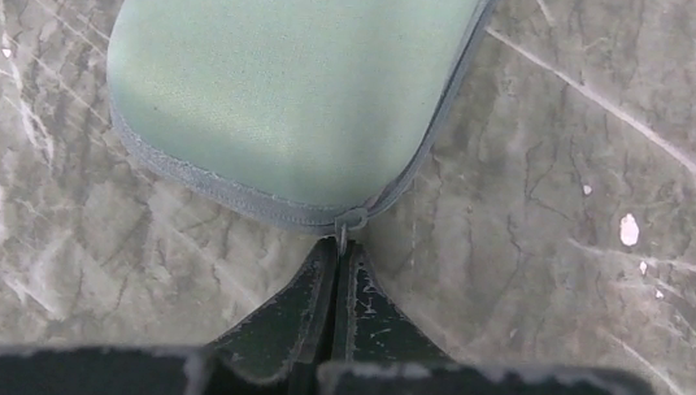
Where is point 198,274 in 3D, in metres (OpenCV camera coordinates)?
(-0.042, 0.022, 0.160)

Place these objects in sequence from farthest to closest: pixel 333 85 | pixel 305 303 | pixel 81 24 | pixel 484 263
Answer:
pixel 81 24 → pixel 484 263 → pixel 333 85 → pixel 305 303

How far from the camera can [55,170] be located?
17.0 centimetres

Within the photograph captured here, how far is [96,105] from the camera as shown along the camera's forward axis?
172mm

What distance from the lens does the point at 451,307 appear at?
152 mm

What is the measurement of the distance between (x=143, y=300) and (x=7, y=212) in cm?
5.1

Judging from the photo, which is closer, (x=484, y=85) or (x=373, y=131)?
(x=373, y=131)

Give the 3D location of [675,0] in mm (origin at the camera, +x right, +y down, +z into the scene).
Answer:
(96, -58, 159)

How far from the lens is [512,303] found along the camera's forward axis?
0.493 feet

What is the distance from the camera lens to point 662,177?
15.2 cm

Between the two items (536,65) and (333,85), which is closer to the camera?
(333,85)

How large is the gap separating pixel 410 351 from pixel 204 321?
0.094m

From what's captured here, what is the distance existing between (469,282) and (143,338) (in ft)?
0.302

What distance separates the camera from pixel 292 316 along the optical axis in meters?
0.093

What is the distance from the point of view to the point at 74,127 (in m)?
0.172

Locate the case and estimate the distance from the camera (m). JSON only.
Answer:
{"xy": [323, 30], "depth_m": 0.121}

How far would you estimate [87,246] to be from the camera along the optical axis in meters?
0.165

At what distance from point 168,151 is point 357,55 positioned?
0.048 metres
